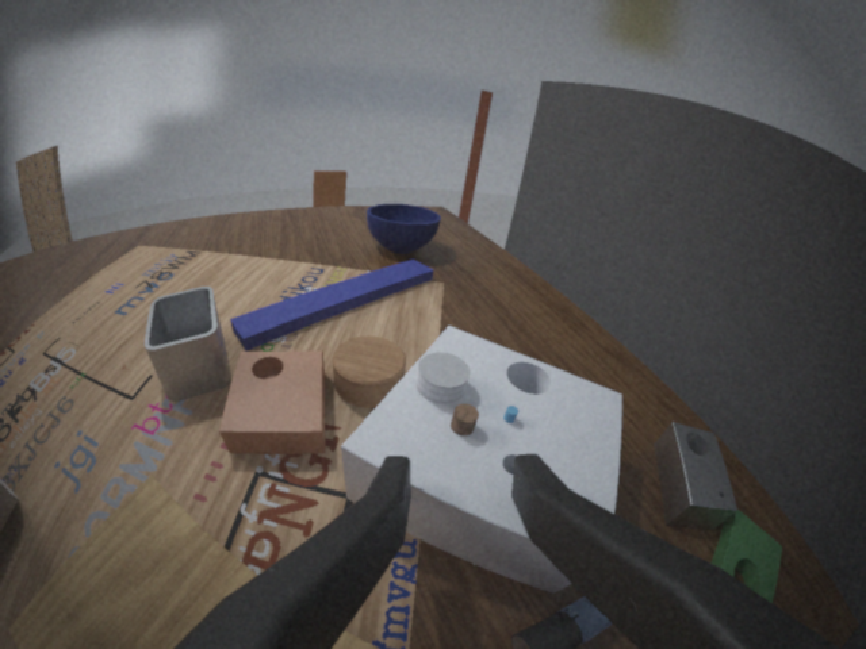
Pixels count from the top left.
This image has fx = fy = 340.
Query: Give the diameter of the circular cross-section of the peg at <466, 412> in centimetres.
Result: 1 cm.
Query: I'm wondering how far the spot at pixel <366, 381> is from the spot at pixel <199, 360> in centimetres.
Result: 11 cm.
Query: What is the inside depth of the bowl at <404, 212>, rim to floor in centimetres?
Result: 4 cm.
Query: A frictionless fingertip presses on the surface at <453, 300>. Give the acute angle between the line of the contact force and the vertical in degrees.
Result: 0°.
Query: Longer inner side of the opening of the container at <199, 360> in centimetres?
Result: 6 cm.
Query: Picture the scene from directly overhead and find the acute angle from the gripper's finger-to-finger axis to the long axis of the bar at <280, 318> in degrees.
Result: 48°.
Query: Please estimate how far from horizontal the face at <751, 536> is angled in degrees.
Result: 0°.
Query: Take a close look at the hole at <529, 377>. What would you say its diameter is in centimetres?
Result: 3 cm.
